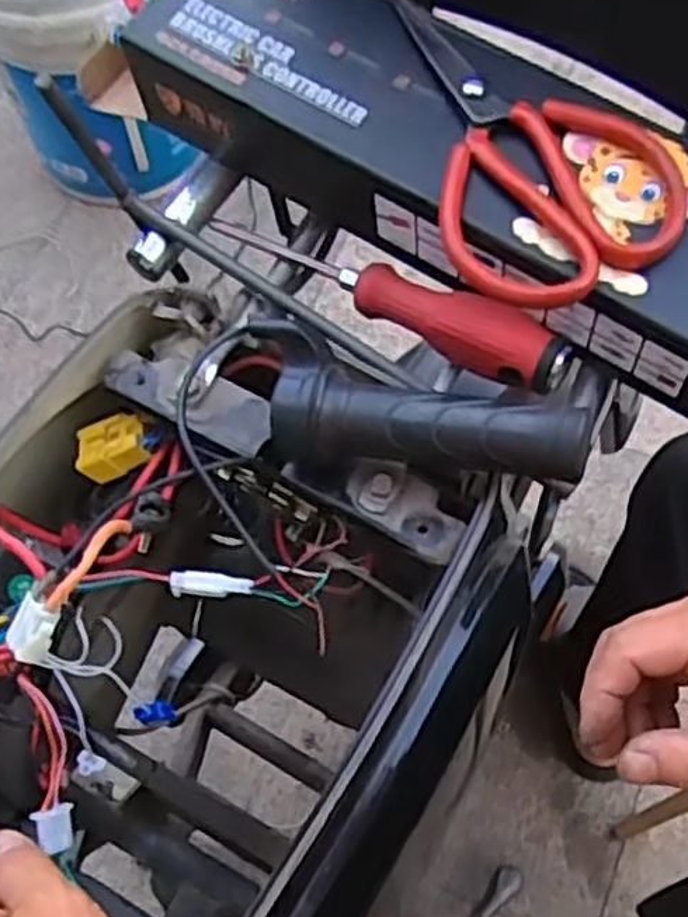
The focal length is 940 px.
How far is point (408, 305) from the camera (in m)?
0.460
